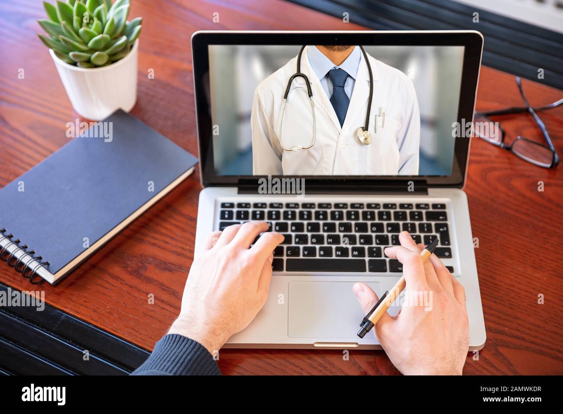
Question: Please report the distance between the lens and the laptop.
(A) 222.7cm
(B) 64.4cm
(C) 147.3cm
(D) 97.4cm
Answer: (D) 97.4cm

Question: Please tell me the depth of the spot at 452,347 as seen from the camera.
(A) 86.4cm
(B) 26.2cm
(C) 47.6cm
Answer: (A) 86.4cm

Question: what depth is the eyeglasses at
(A) 105.7cm
(B) 176.3cm
(C) 63.3cm
(D) 294.1cm
Answer: (A) 105.7cm

Question: Distance from camera: which is greater, the black and beige pen at 390,296 or the spot at 166,21?
(A) the black and beige pen at 390,296
(B) the spot at 166,21
Answer: (B) the spot at 166,21

